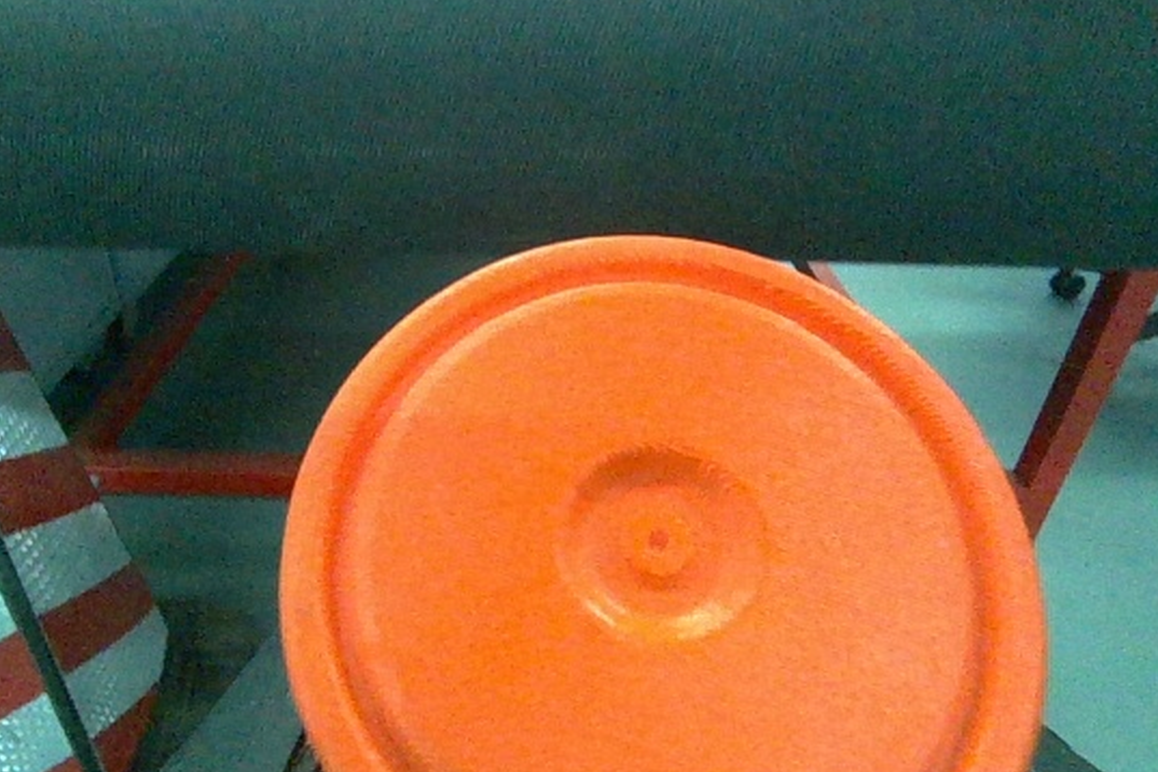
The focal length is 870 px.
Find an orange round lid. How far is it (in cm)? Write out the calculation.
Pixel: (660, 581)
Edges: (285, 552), (1029, 552)
Size in pixels = 1029 − 285 = 744 px
Physical size ≈ 5.4 cm
Depth = focal length × physical size / size in pixels = 870 × 5.4 / 744 = 6.3 cm
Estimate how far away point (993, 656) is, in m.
0.06
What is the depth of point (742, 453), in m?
0.06
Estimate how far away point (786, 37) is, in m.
0.20
